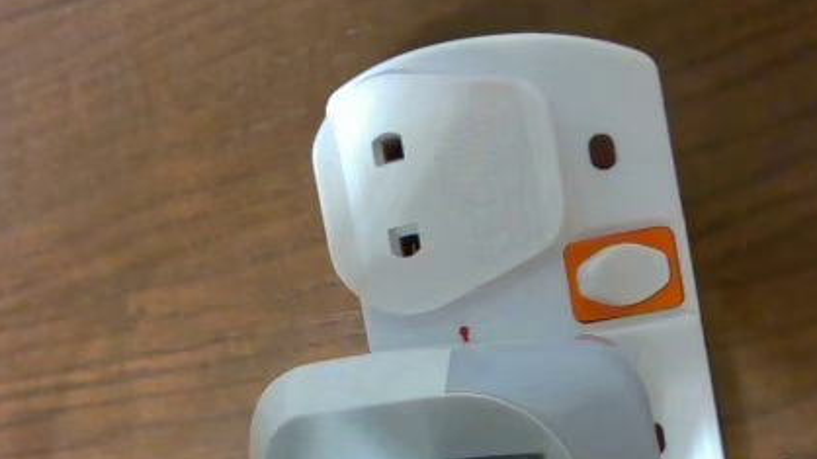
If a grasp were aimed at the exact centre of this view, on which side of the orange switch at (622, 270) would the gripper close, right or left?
left

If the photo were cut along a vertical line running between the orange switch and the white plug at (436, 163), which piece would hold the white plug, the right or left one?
left

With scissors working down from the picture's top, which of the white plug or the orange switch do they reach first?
the white plug

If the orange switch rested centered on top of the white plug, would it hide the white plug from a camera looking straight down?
no

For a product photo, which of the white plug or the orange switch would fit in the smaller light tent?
the orange switch

